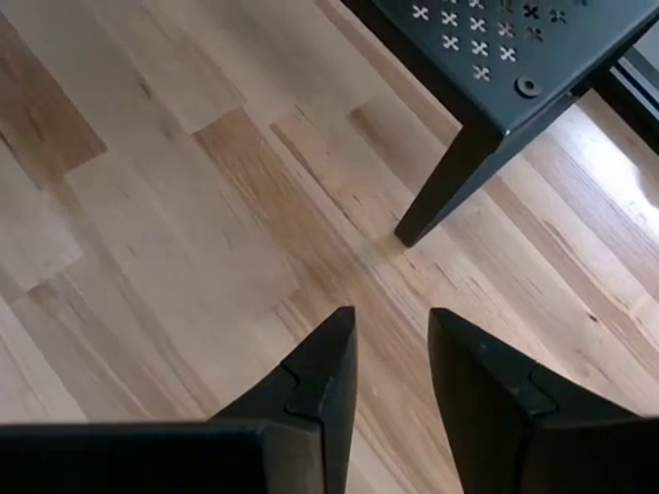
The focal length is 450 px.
Prompt: Which one is closer to the lens, pixel <43, 390> or pixel <361, 26>, in this image?
Response: pixel <43, 390>

Prompt: Which one is closer to the lens, pixel <121, 233> or pixel <261, 26>, in this image?
Response: pixel <121, 233>

Prompt: Which one is closer to the lens, pixel <507, 463> or pixel <634, 265>, in this image?
Response: pixel <507, 463>

Prompt: From the camera, how far is pixel <251, 394>, in centimetres?
Response: approx. 6.5 centimeters

Prompt: How far is it from pixel <251, 394> over to pixel <43, 390>, in centimetres?
Response: approx. 22.2 centimeters

Prompt: Measure pixel <121, 233> to pixel <634, 265>, straight line. Answer in centimetres.
Response: approx. 33.6 centimeters

